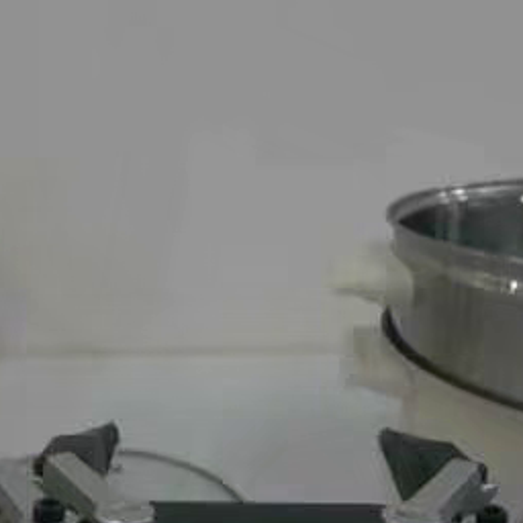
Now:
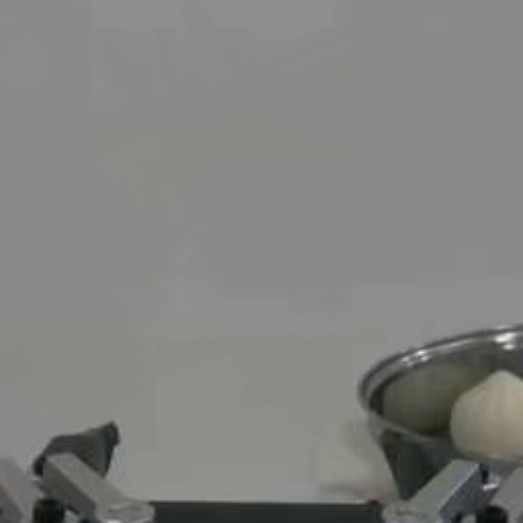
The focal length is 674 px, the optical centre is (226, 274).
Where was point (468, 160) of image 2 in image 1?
out of view
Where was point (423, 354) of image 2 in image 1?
[461, 193]
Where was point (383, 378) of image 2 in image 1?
[416, 208]
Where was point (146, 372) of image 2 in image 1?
[190, 200]
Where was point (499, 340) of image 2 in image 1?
out of view
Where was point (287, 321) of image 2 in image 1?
[334, 164]
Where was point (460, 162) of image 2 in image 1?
out of view
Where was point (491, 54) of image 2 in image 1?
out of view
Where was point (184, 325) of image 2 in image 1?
[232, 157]
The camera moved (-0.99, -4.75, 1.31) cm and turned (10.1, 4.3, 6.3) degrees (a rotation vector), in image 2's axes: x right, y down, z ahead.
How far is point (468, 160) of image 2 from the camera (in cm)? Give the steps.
In image 1: out of view, so can't triangulate
Depth ≈ 69.3 cm
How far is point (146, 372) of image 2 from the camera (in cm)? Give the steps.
In image 1: (190, 200)
Lens distortion: small
Without the rotation = (190, 200) rotated by (-10.1, -4.3, -6.3) degrees = (138, 326)
Disparity in y = 326 − 372 = -46 px
Pixels from centre = 326 − 274 = 52 px
Depth = (focal length × move down − pixels from centre × move ahead) / disparity = (674 × (-4.75) − 52 × 1.31) / (-46) = (-3201.5 − 68.12) / (-46) = -3269.62 / (-46) = 71.1 cm
